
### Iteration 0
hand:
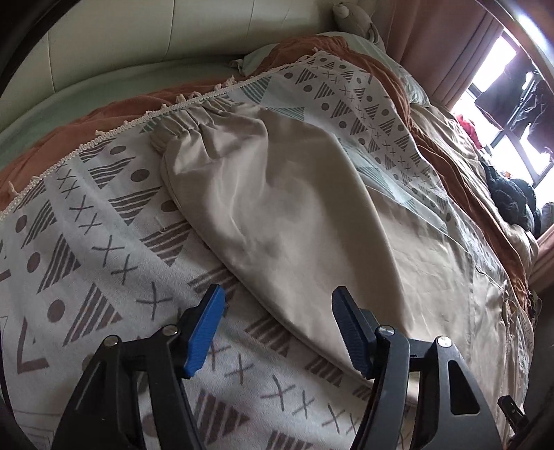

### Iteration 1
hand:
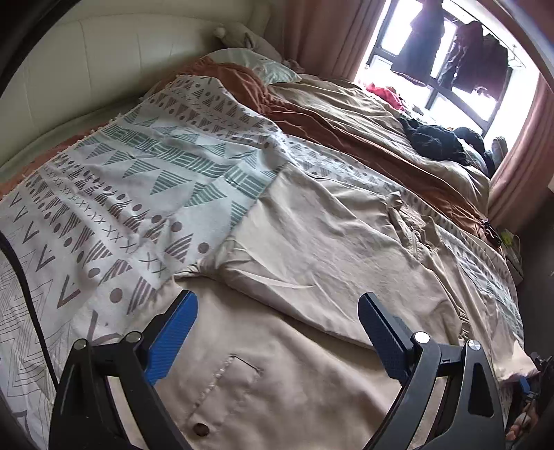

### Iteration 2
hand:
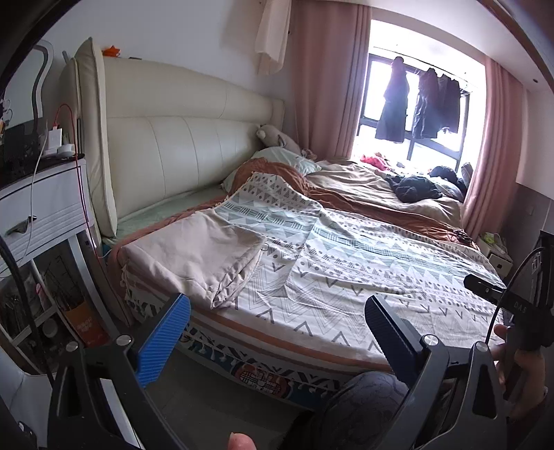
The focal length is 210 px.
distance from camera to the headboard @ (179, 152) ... 0.77 m
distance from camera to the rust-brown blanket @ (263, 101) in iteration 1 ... 0.60 m
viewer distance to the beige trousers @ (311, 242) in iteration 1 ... 0.30 m
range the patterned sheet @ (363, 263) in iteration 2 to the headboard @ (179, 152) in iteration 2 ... 0.82 m
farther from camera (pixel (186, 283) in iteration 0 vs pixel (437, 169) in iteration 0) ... Pixel (437, 169) in iteration 0
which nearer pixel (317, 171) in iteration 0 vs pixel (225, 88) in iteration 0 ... Pixel (317, 171) in iteration 0
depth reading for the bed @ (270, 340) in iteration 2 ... 0.35 m
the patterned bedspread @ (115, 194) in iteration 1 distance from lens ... 0.26 m
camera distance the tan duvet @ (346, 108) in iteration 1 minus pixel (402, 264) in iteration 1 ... 0.52 m
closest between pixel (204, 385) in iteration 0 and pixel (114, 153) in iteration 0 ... Pixel (204, 385) in iteration 0
